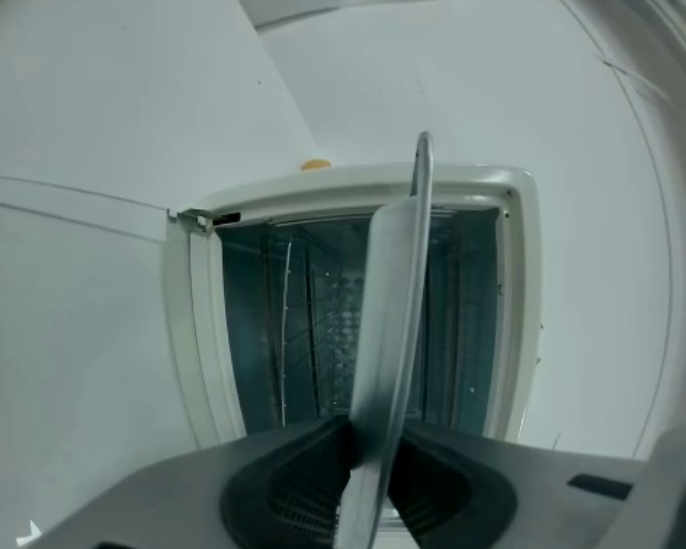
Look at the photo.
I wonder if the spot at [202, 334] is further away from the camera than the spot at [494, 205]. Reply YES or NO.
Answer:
YES
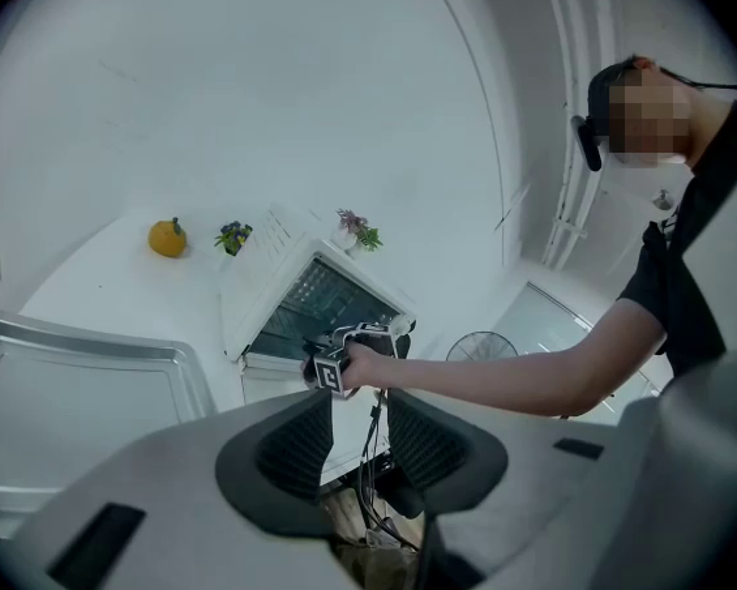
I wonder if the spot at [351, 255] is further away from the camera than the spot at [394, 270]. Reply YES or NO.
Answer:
NO
